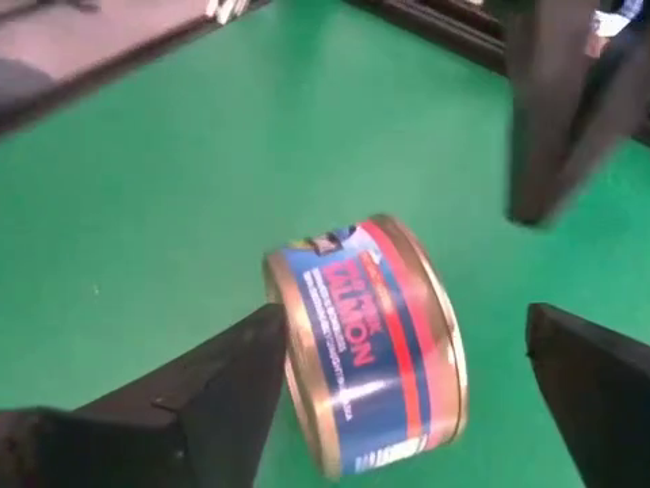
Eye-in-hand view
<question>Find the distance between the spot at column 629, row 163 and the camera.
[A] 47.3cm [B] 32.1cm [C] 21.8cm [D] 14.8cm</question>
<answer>B</answer>
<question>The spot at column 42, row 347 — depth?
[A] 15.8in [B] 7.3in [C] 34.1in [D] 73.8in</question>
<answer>B</answer>
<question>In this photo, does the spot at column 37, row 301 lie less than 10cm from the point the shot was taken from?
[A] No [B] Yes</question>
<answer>A</answer>
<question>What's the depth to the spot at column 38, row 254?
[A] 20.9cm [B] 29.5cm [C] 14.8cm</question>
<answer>A</answer>
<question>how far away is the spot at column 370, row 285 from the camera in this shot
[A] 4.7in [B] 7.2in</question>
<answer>A</answer>
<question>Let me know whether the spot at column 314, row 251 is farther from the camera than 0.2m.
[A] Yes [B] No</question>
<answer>B</answer>
